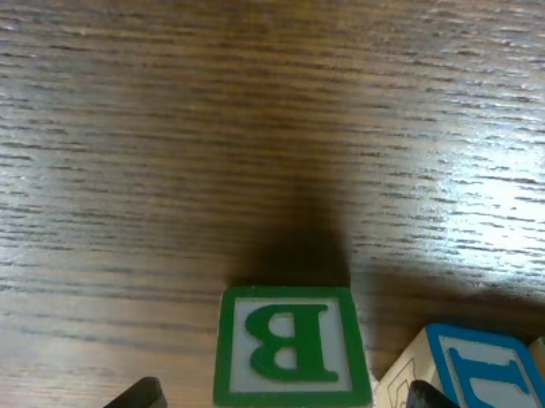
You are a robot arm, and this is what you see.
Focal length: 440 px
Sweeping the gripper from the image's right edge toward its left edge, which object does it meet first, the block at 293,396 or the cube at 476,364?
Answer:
The cube.
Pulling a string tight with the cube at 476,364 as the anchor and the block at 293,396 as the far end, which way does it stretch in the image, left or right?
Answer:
Left.
